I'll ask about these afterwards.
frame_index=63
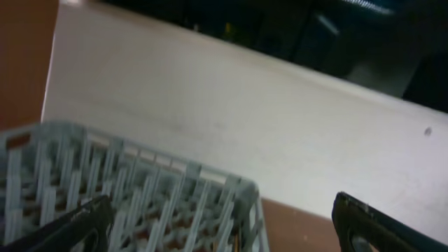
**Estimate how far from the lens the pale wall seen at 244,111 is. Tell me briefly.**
The depth of the pale wall seen at 244,111 is 0.632 metres.

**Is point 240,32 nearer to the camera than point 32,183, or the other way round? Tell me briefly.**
Of point 32,183 and point 240,32, the one in front from the camera's view is point 32,183.

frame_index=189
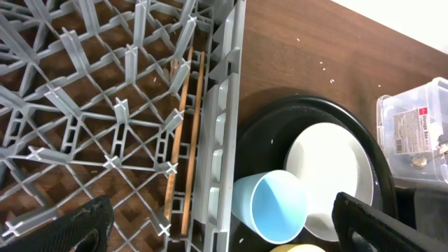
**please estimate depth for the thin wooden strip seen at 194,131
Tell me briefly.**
The camera is separated from the thin wooden strip seen at 194,131 by 0.301 metres.

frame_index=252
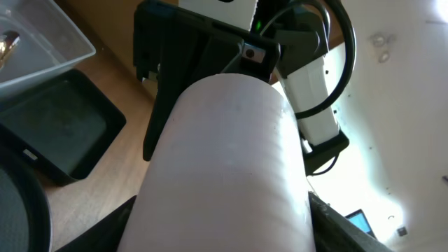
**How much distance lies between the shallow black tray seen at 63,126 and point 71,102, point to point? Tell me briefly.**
distance from the shallow black tray seen at 63,126 to point 71,102 is roughly 0.082 metres

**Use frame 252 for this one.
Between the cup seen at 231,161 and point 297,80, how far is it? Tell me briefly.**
Going straight from point 297,80 to the cup seen at 231,161 covers 0.236 metres.

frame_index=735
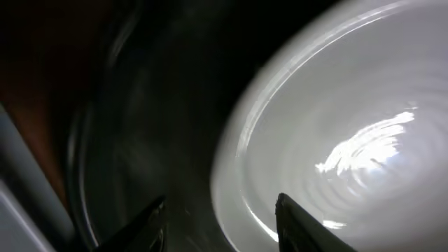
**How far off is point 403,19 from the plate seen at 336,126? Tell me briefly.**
A straight line from the plate seen at 336,126 to point 403,19 would be 0.052 metres long.

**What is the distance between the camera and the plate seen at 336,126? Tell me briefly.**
The depth of the plate seen at 336,126 is 0.116 metres.

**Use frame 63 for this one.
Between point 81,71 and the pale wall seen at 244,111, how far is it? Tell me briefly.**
The straight-line distance between the pale wall seen at 244,111 and point 81,71 is 0.478 metres.

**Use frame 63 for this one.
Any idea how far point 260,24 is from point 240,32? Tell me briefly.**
From point 260,24 to point 240,32 it is 0.060 metres.

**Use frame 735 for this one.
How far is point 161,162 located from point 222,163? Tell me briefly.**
Between point 161,162 and point 222,163, the distance is 0.033 metres.

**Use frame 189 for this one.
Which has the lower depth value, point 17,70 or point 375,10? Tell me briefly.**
Looking at point 17,70 and point 375,10, what sits nearer the lens is point 17,70.

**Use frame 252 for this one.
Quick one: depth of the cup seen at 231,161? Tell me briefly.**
The distance between the lens and the cup seen at 231,161 is 0.074 metres.

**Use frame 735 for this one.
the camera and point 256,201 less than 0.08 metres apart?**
No

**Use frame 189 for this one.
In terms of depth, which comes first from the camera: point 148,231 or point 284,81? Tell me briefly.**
Looking at point 148,231 and point 284,81, what sits nearer the lens is point 148,231.

